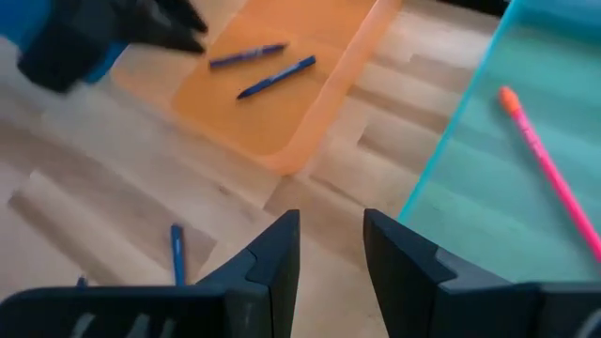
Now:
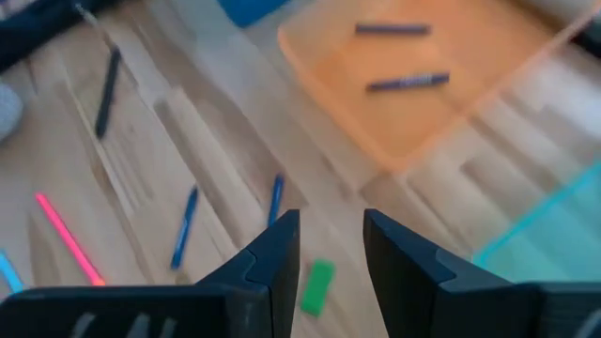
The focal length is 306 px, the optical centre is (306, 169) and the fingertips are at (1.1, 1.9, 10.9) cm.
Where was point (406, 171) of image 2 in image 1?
[306, 167]
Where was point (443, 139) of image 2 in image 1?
[332, 121]
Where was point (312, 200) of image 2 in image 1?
[219, 236]
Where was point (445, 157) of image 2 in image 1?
[340, 138]
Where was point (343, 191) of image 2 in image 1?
[248, 213]
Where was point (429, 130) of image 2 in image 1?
[314, 116]
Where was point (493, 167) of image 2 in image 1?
[389, 129]
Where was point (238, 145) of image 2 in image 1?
[120, 209]
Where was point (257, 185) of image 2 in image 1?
[152, 243]
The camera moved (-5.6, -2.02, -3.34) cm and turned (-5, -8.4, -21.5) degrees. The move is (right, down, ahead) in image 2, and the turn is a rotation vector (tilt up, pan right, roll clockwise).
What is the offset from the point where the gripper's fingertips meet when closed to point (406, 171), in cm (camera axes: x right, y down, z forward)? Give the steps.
Match in image 1: (306, 167)
Lens distortion: small
With the camera's turn undone = (306, 167) rotated by (5, 8.4, 21.5) degrees = (356, 149)
Parallax in x = 356 - 406 = -50 px
Pixels from centre = 356 - 306 = 50 px
Depth = (focal length * move right - pixels from centre * move ahead) / parallax = (306 * (-5.6) - 50 * (-3.34)) / (-50) = (-1713.6 - (-167)) / (-50) = -1546.6 / (-50) = 30.9 cm
Right of the camera = (x - centre x) * depth / focal length = (406 - 306) * 30.9 / 306 = 10.1 cm
Down from the camera = (y - centre y) * depth / focal length = (171 - 169) * 30.9 / 306 = 0.2 cm
Offset = (right, down, depth) - fingertips = (10.1, 0.2, 30.9) - (1.1, 1.9, 10.9) = (9.0, -1.7, 20.0) cm
If I closed now, would that point be between the fingertips? no
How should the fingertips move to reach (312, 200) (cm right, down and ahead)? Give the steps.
Match in image 1: (219, 236)
Lens distortion: small
With the camera's turn undone = (219, 236) rotated by (5, 8.4, 21.5) degrees = (253, 181)
Parallax in x = 253 - 312 = -59 px
Pixels from centre = 253 - 306 = -53 px
Depth = (focal length * move right - pixels from centre * move ahead) / parallax = (306 * (-5.6) - (-53) * (-3.34)) / (-59) = (-1713.6 - 177.02) / (-59) = -1890.62 / (-59) = 32.0 cm
Right of the camera = (x - centre x) * depth / focal length = (312 - 306) * 32.0 / 306 = 0.6 cm
Down from the camera = (y - centre y) * depth / focal length = (200 - 169) * 32.0 / 306 = 3.2 cm
Offset = (right, down, depth) - fingertips = (0.6, 3.2, 32.0) - (1.1, 1.9, 10.9) = (-0.5, 1.3, 21.1) cm
If I closed now, would that point be between the fingertips? no
